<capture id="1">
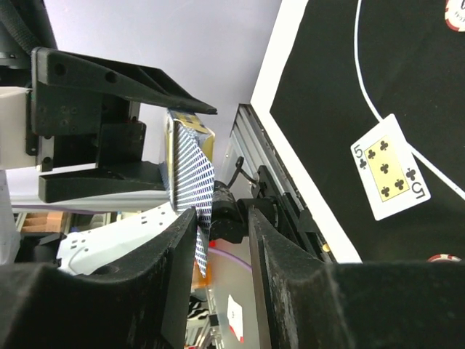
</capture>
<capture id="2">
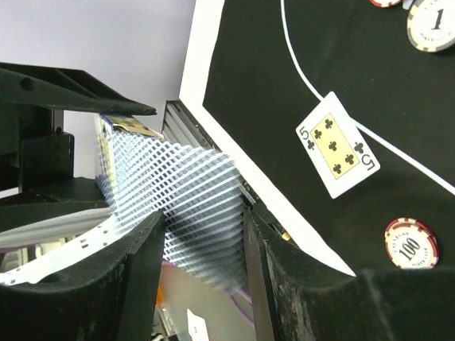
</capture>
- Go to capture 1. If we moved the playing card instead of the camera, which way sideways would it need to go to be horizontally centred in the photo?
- left
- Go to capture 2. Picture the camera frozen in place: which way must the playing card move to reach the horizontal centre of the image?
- left
